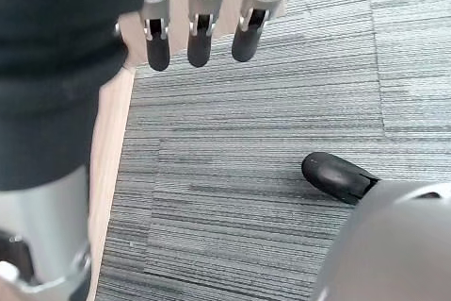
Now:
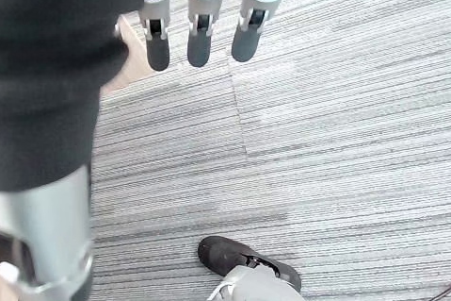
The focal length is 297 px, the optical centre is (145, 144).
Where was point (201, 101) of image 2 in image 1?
[329, 59]
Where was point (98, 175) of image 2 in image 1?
[196, 122]
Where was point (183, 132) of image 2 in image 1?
[301, 91]
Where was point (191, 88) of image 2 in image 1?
[319, 42]
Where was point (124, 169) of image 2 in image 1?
[226, 121]
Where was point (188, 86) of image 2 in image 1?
[315, 39]
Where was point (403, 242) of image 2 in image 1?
out of view
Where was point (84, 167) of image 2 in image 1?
on the gripper
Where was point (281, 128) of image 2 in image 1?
[435, 105]
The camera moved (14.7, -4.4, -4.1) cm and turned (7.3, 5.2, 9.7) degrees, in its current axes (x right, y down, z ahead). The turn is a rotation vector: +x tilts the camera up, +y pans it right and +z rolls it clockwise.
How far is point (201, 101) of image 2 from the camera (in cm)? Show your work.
Same point in image 1: (329, 59)
Lens distortion: small
Without the rotation = (329, 59) rotated by (-7.3, -5.2, -9.7) degrees = (276, 77)
Disparity in x = 276 - 201 = 75 px
Pixels from centre = 276 - 145 = 131 px
Depth = (focal length * move right - pixels from centre * move ahead) / disparity = (297 * 14.7 - 131 * (-4.1)) / 75 = (4365.9 - (-537.1)) / 75 = 4903 / 75 = 65.4 cm
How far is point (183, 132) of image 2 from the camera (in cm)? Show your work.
Same point in image 1: (301, 91)
Lens distortion: small
Without the rotation = (301, 91) rotated by (-7.3, -5.2, -9.7) degrees = (258, 109)
Disparity in x = 258 - 183 = 75 px
Pixels from centre = 258 - 145 = 113 px
Depth = (focal length * move right - pixels from centre * move ahead) / disparity = (297 * 14.7 - 113 * (-4.1)) / 75 = (4365.9 - (-463.3)) / 75 = 4829.2 / 75 = 64.4 cm
